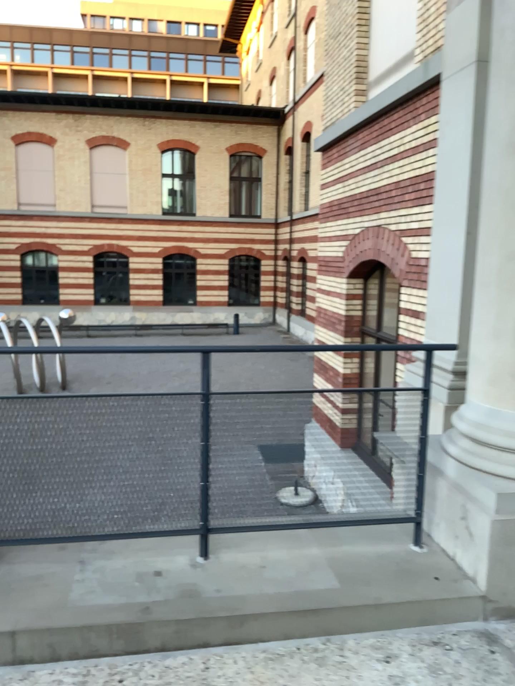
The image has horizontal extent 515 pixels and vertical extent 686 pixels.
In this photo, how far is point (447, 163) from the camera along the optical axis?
4.49m

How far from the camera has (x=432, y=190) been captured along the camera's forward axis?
15.5 feet

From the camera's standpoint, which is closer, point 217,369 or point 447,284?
point 217,369

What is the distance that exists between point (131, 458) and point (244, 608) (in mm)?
801

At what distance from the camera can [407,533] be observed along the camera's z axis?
9.66 feet

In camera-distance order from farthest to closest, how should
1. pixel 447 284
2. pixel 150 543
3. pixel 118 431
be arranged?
1. pixel 447 284
2. pixel 150 543
3. pixel 118 431

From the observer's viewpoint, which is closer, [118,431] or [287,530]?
[118,431]

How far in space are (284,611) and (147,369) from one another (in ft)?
3.86

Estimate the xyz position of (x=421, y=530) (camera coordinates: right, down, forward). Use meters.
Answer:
(0.83, 0.99, 2.92)

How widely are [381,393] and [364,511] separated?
0.60 metres

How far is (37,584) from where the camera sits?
8.04ft

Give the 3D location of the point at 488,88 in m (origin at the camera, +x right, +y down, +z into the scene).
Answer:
(1.06, -1.13, 2.64)

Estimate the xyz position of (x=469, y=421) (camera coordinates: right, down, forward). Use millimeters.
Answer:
(1013, 406, 2744)

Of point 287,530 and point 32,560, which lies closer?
point 32,560

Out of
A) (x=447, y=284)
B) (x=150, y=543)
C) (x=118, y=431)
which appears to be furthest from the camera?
(x=447, y=284)

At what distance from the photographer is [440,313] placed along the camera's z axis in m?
4.60

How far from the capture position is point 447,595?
8.13ft

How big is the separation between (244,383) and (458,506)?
120 cm

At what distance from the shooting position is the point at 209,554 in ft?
8.96

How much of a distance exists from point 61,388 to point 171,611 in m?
1.03

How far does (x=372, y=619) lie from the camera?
2.43 m

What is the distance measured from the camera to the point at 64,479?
2.57m

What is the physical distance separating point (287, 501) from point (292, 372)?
624 millimetres
